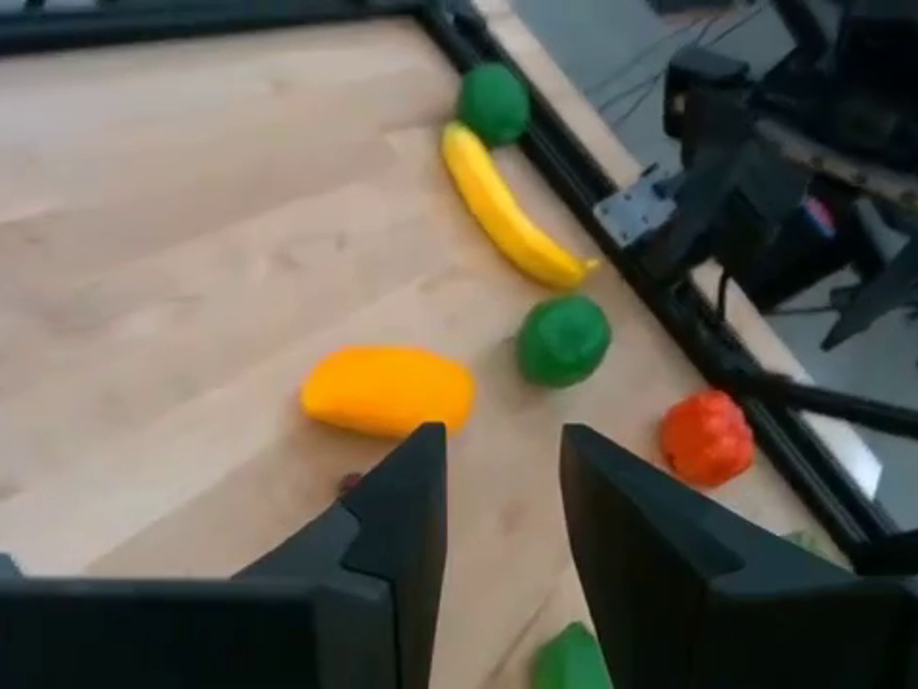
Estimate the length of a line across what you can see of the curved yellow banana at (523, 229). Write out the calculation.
Physical span ≈ 17.4 cm
Opposite edges: (442, 145), (577, 286)
Span in the image = sqrt((577 - 442)^2 + (286 - 145)^2) = 195 px
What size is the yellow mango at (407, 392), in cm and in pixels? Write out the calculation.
Physical span ≈ 10.8 cm
Opposite edges: (303, 392), (473, 392)
Span in the image = 473 - 303 = 170 px
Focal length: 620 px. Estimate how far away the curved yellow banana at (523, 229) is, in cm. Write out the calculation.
Distance = focal length * physical span / span in the image = 620 * 17.4 / 195 = 55.3 cm
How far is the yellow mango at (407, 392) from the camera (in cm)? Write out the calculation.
Distance = focal length * physical span / span in the image = 620 * 10.8 / 170 = 39.4 cm
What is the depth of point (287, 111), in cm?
49.2
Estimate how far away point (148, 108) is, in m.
0.42
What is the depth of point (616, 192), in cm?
65.5
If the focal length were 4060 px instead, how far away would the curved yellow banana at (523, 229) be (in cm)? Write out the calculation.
Distance = focal length * physical span / span in the image = 4060 * 17.4 / 195 = 362.3 cm
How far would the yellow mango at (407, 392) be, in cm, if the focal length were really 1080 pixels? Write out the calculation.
Distance = focal length * physical span / span in the image = 1080 * 10.8 / 170 = 68.6 cm
